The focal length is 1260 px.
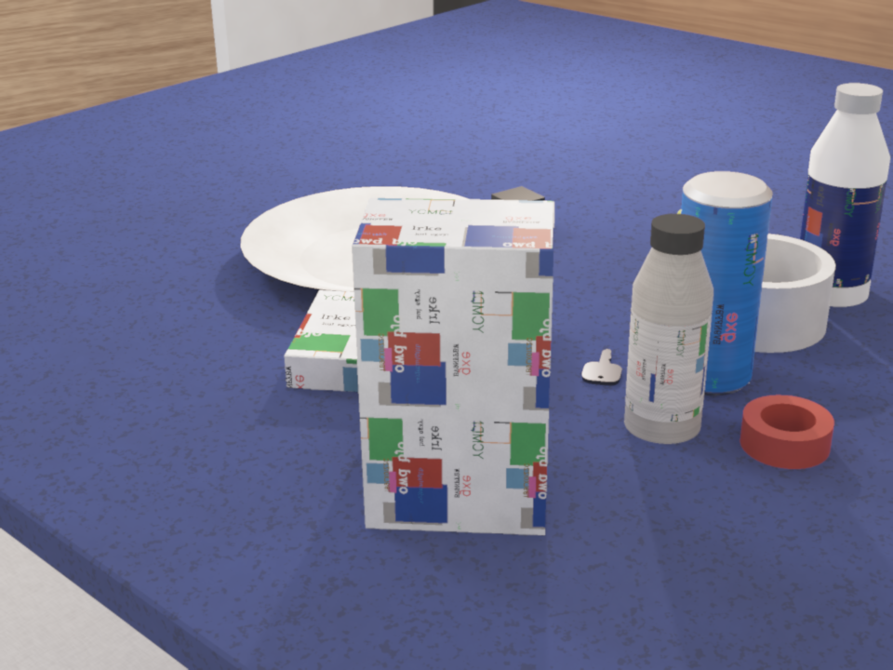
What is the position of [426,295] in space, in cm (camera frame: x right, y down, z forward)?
(-1.0, -1.9, 61.1)

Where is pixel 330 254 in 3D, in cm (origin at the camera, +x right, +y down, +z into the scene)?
(-9.2, -6.4, 99.5)

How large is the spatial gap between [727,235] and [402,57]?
861mm

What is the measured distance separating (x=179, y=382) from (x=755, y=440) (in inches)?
14.44

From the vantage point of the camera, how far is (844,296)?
2.978ft

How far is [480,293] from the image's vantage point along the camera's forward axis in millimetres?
608

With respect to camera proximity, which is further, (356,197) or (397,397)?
(356,197)

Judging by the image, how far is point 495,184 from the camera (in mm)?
1140

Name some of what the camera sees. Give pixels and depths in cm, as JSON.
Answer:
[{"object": "key", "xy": [602, 371], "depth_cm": 82.4}]

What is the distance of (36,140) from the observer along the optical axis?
4.155 feet

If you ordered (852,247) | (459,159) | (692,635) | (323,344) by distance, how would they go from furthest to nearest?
(459,159)
(852,247)
(323,344)
(692,635)

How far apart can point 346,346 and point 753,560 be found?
0.973 feet

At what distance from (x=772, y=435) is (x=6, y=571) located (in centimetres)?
154.3

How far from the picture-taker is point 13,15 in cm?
324.3

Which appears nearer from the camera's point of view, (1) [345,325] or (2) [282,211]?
(1) [345,325]

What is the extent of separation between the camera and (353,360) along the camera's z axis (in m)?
0.798

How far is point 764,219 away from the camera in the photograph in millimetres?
749

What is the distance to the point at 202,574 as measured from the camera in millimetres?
646
